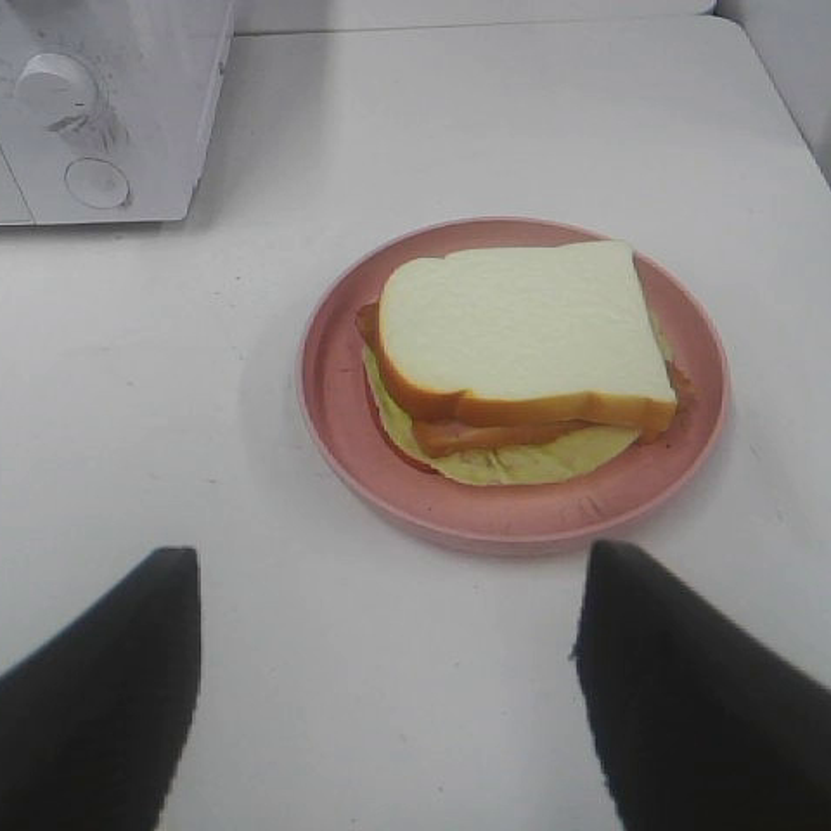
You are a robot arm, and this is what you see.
Would nudging the sandwich leftward in the camera's view give it more room from the round button located at (96, 182)?
=> no
If this photo were printed on thin paper and viewed through the back against a light, would the sandwich appear to the left or right of the round button located at (96, 182)?
=> left
Would you advise leaving a bigger empty area for the sandwich than for the round button located at (96, 182) on a desk?
=> yes
Would the sandwich take up more room on the table than the round button located at (96, 182)?
=> yes
